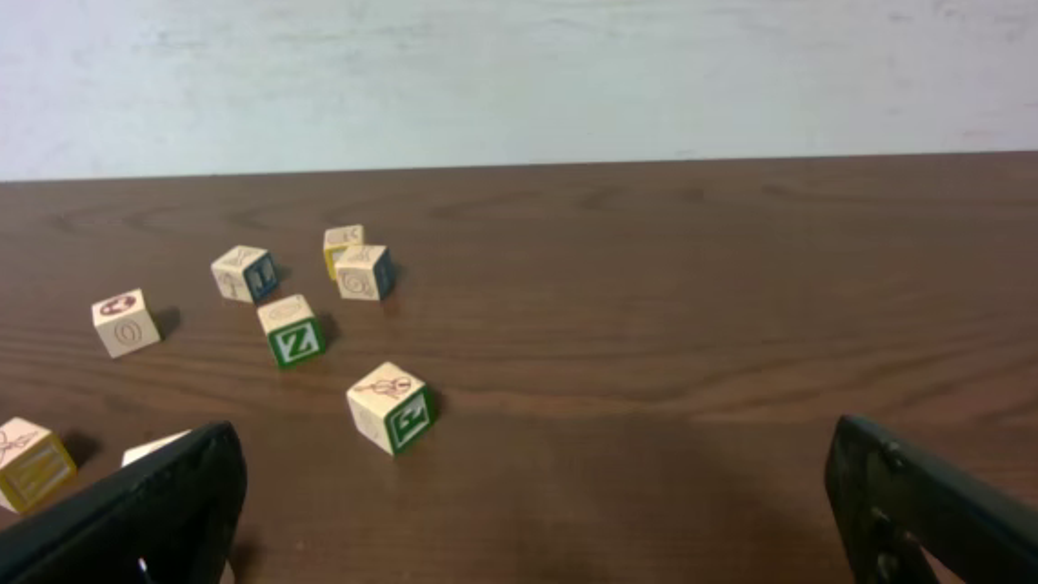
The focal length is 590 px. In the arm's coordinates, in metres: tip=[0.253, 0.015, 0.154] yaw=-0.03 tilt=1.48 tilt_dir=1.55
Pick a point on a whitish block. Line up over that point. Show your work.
Whitish block: pixel (122, 321)
Where the gripper would land: below the image
Offset right in the image ≈ -0.273 m
Offset up in the image ≈ 0.238 m
Image right, in the arm's axes = (cos(yaw), sin(yaw)) = (cos(-0.03), sin(-0.03)) = (1.000, -0.030)
Image up, in the arm's axes = (-sin(yaw), cos(yaw)) = (0.030, 1.000)
Move = offset right · image right + offset up · image up = -0.273 · (1.000, -0.030) + 0.238 · (0.030, 1.000) = (-0.266, 0.246) m
New position = tip + move = (0.253, 0.015) + (-0.266, 0.246) = (-0.013, 0.261) m
Distance to move = √((-0.266)² + 0.246²) = 0.362 m
Lined up before moving (within 0.02 m)? 0.362 ≥ 0.02, so no
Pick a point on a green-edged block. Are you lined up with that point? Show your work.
Green-edged block: pixel (297, 339)
Where the gripper would land: below the image
Offset right in the image ≈ -0.157 m
Offset up in the image ≈ 0.225 m
Image right, in the arm's axes = (cos(yaw), sin(yaw)) = (cos(-0.03), sin(-0.03)) = (1.000, -0.030)
Image up, in the arm's axes = (-sin(yaw), cos(yaw)) = (0.030, 1.000)
Move = offset right · image right + offset up · image up = -0.157 · (1.000, -0.030) + 0.225 · (0.030, 1.000) = (-0.150, 0.230) m
New position = tip + move = (0.253, 0.015) + (-0.150, 0.230) = (0.103, 0.245) m
Distance to move = √((-0.150)² + 0.230²) = 0.275 m
Lined up (within 0.02 m)? 0.275 ≥ 0.02, so no
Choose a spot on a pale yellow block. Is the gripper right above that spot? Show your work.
Pale yellow block: pixel (340, 237)
Where the gripper would land: below the image
Offset right in the image ≈ -0.152 m
Offset up in the image ≈ 0.326 m
Image right, in the arm's axes = (cos(yaw), sin(yaw)) = (cos(-0.03), sin(-0.03)) = (1.000, -0.030)
Image up, in the arm's axes = (-sin(yaw), cos(yaw)) = (0.030, 1.000)
Move = offset right · image right + offset up · image up = -0.152 · (1.000, -0.030) + 0.326 · (0.030, 1.000) = (-0.142, 0.331) m
New position = tip + move = (0.253, 0.015) + (-0.142, 0.331) = (0.111, 0.346) m
Distance to move = √((-0.142)² + 0.331²) = 0.360 m
Lined up (within 0.02 m)? 0.360 ≥ 0.02, so no
